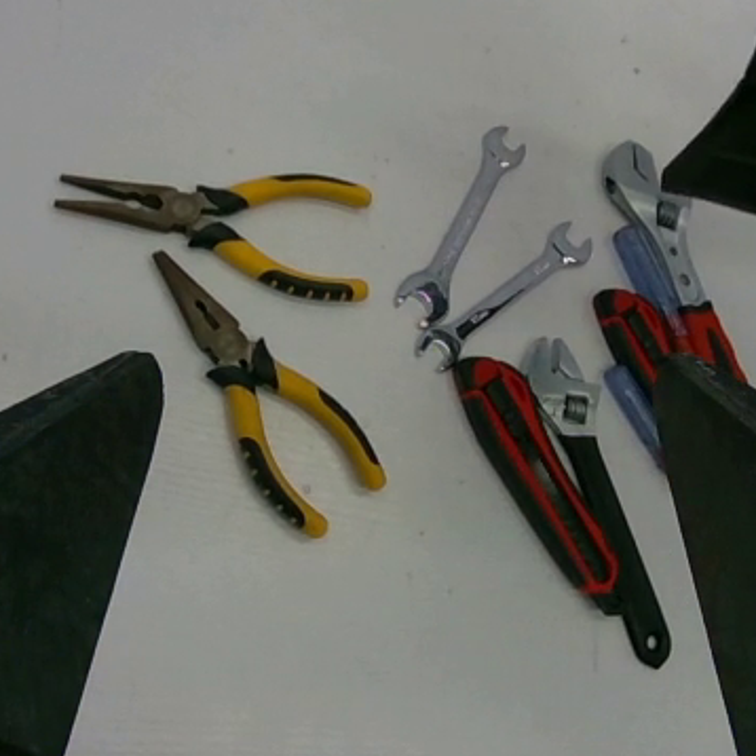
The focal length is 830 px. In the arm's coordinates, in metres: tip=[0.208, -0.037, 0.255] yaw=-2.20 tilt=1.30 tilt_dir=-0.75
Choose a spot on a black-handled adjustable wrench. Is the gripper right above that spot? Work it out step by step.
Black-handled adjustable wrench: at (596, 490)
Going straight down, the gripper lands at: (195, 522)
Error right in the picture ≈ 0.218 m
Error up in the picture ≈ 0.026 m
Picture right, in the arm's axes = (cos(yaw), sin(yaw)) = (cos(-2.20), sin(-2.20)) = (-0.589, -0.808)
Picture up, in the arm's axes = (-sin(yaw), cos(yaw)) = (0.808, -0.589)
Move = error right × picture right + error up × picture up = 0.218 × (-0.589, -0.808) + 0.026 × (0.808, -0.589) = (-0.107, -0.191) m
New position = tip + move = (0.208, -0.037) + (-0.107, -0.191) = (0.101, -0.228) m
Length of the move = √((-0.107)² + (-0.191)²) = 0.219 m
Lined up (within 0.02 m)? 0.219 ≥ 0.02, so no
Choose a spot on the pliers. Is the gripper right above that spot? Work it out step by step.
Pliers: at (248, 408)
Going straight down, the gripper lands at: (195, 522)
Error right in the picture ≈ 0.017 m
Error up in the picture ≈ 0.053 m
Picture right, in the arm's axes = (cos(yaw), sin(yaw)) = (cos(-2.20), sin(-2.20)) = (-0.589, -0.808)
Picture up, in the arm's axes = (-sin(yaw), cos(yaw)) = (0.808, -0.589)
Move = error right × picture right + error up × picture up = 0.017 × (-0.589, -0.808) + 0.053 × (0.808, -0.589) = (0.033, -0.045) m
New position = tip + move = (0.208, -0.037) + (0.033, -0.045) = (0.241, -0.082) m
Length of the move = √(0.033² + (-0.045)²) = 0.056 m
Lined up (within 0.02 m)? 0.056 ≥ 0.02, so no
